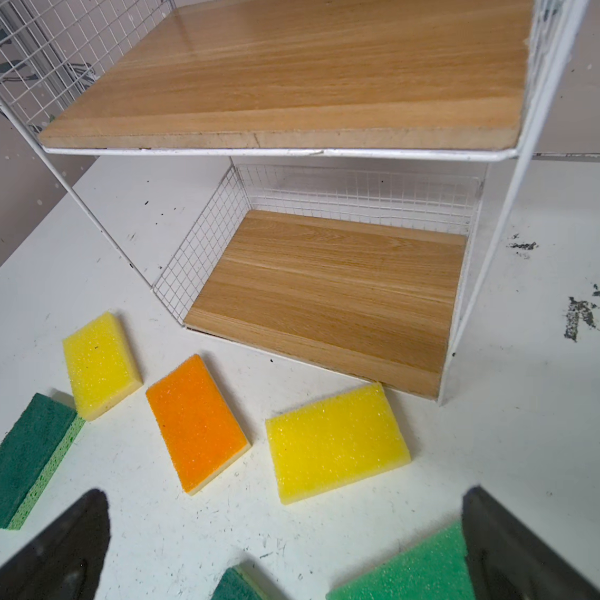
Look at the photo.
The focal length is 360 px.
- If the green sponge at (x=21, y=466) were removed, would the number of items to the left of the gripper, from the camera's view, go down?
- yes
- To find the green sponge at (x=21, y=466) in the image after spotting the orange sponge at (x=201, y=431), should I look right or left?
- left
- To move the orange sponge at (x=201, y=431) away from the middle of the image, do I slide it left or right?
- left
